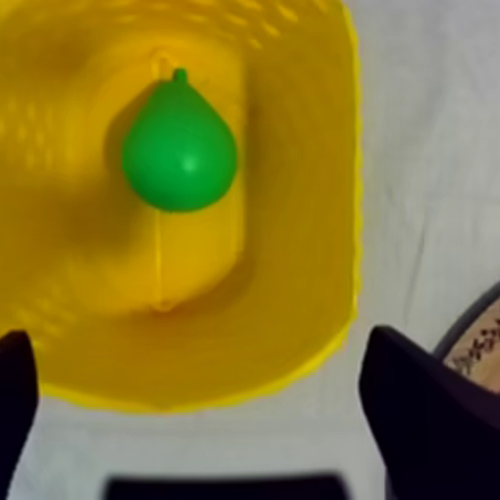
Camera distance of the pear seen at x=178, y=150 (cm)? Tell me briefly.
Roughly 27.2 cm from the viewpoint.
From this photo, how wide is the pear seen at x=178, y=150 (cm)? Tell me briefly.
Around 6.4 cm across.
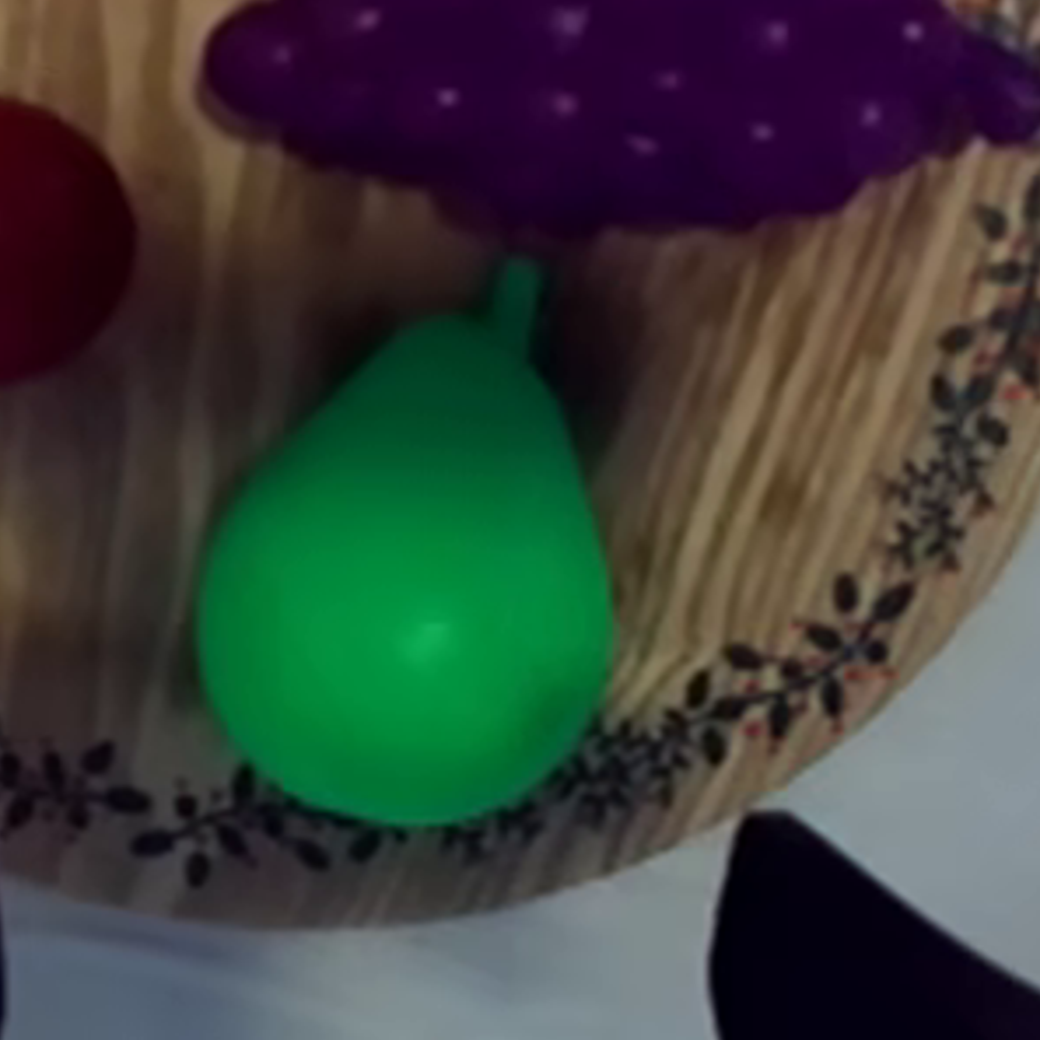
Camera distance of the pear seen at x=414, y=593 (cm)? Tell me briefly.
Roughly 20.6 cm from the viewpoint.
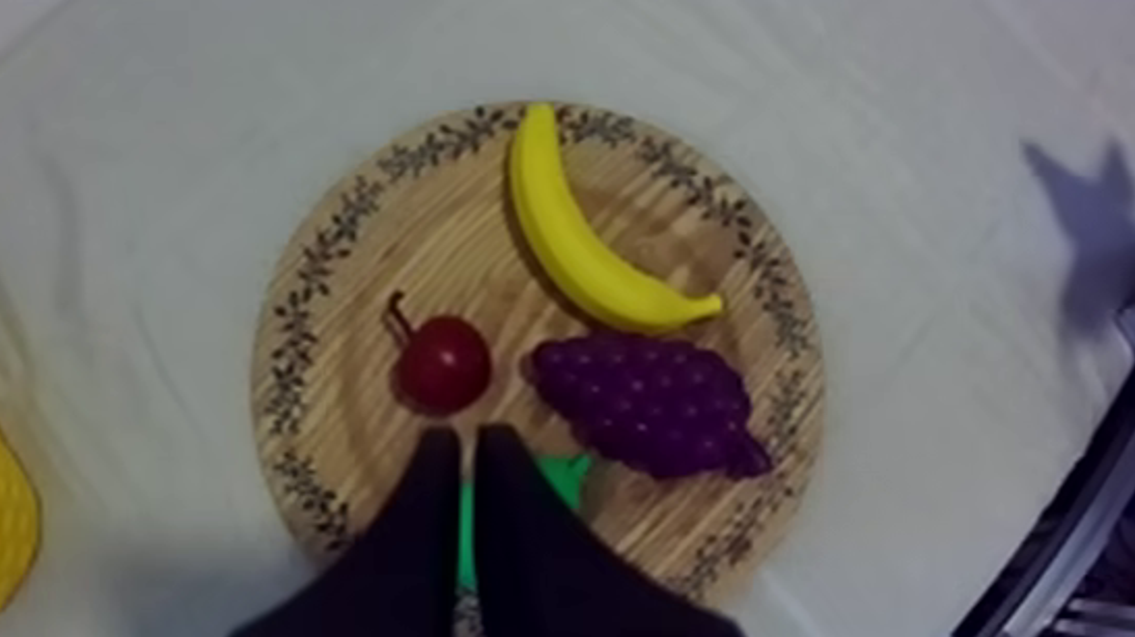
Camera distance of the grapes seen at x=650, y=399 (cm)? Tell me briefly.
Roughly 40.3 cm from the viewpoint.
